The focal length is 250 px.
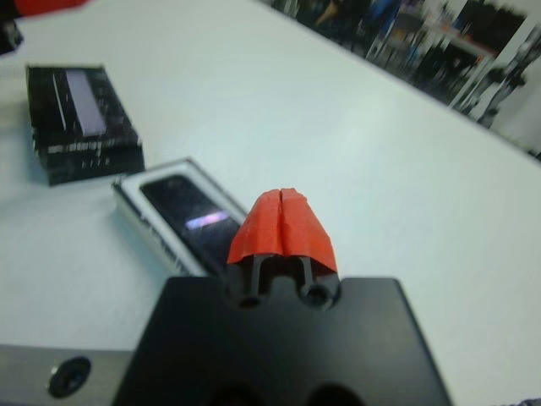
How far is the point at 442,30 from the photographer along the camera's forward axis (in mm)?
2688

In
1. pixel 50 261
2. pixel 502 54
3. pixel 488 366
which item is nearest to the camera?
pixel 50 261

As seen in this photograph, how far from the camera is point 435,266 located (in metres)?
0.190

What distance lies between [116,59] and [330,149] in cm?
25.2

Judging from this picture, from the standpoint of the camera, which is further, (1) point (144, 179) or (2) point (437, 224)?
(2) point (437, 224)

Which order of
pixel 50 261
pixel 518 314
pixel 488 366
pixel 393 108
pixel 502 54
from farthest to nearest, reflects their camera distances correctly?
1. pixel 502 54
2. pixel 393 108
3. pixel 518 314
4. pixel 488 366
5. pixel 50 261

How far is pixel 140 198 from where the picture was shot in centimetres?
13.2

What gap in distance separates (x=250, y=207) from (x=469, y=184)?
298 mm

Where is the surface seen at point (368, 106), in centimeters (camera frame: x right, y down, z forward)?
(14.7, -18.2, 41.0)

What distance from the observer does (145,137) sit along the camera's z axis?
0.197 m

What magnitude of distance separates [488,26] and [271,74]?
3463mm

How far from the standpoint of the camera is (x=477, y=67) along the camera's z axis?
2608 mm

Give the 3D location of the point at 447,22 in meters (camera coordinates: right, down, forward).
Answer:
(1.858, -2.162, 2.706)

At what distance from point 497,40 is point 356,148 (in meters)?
3.463

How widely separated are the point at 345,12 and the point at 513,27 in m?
1.645

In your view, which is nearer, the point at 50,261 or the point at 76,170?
the point at 50,261

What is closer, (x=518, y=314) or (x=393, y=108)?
(x=518, y=314)

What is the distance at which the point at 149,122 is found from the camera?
0.694 ft

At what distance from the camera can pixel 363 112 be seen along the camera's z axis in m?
0.384

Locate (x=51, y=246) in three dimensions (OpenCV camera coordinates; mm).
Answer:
(-113, 14, 124)

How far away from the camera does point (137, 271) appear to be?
0.127 m

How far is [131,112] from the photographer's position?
214mm

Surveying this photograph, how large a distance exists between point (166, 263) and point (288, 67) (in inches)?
16.36
